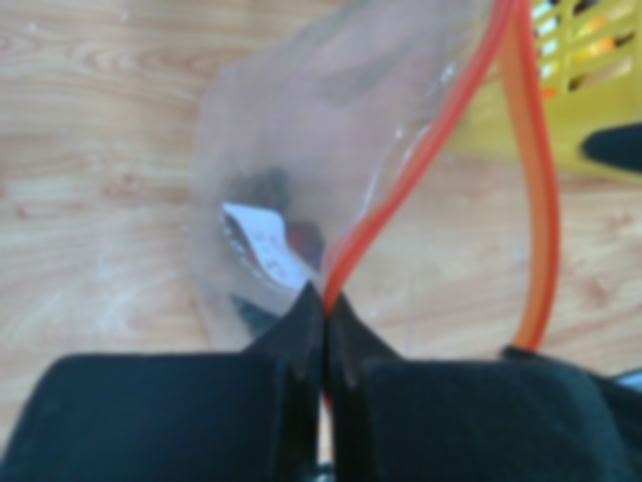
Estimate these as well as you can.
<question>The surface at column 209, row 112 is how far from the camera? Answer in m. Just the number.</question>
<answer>0.333</answer>
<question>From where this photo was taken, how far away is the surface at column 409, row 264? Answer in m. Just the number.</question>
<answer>0.404</answer>
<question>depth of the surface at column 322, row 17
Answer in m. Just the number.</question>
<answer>0.361</answer>
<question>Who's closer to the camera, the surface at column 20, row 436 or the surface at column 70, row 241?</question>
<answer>surface at column 20, row 436</answer>
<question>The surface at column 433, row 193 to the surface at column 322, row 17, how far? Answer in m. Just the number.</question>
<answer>0.202</answer>
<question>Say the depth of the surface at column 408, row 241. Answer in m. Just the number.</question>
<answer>0.402</answer>
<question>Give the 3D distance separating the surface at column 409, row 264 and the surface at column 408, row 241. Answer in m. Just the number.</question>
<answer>0.024</answer>
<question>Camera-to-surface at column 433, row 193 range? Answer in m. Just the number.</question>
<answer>0.411</answer>
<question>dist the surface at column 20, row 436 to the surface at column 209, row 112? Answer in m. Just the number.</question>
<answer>0.337</answer>
